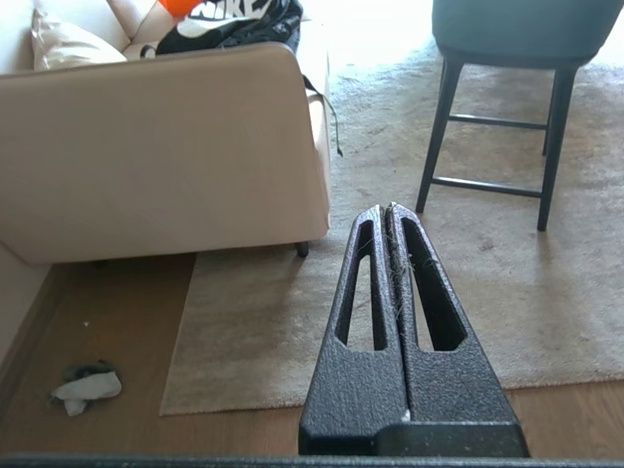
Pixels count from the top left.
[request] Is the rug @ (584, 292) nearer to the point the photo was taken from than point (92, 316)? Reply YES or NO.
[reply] YES.
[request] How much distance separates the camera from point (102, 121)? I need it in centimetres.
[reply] Approx. 86.1 centimetres.
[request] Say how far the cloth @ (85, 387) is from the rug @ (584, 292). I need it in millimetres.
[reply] Approx. 1297 millimetres.
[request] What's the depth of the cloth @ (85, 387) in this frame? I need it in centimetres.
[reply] Approx. 106.5 centimetres.
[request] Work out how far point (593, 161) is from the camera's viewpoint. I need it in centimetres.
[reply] Approx. 135.2 centimetres.
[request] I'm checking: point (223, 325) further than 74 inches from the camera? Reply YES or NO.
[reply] NO.
